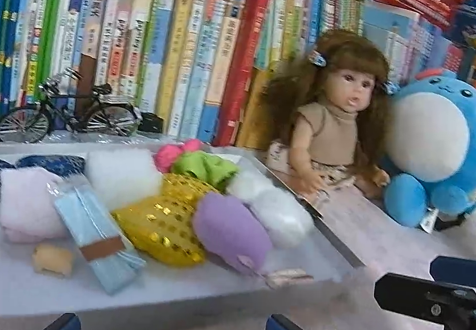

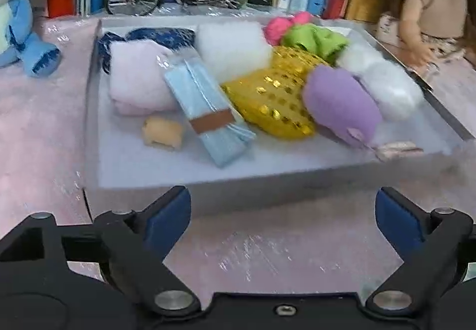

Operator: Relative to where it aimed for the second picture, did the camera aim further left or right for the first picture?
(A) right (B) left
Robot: A
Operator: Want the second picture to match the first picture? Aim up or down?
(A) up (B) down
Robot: A
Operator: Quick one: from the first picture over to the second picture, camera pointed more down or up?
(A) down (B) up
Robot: A
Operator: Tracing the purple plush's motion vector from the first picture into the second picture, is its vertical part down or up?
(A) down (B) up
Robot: B
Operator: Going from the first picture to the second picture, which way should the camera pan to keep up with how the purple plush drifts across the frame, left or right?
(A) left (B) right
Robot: B
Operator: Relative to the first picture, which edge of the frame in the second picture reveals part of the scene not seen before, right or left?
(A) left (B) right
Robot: A
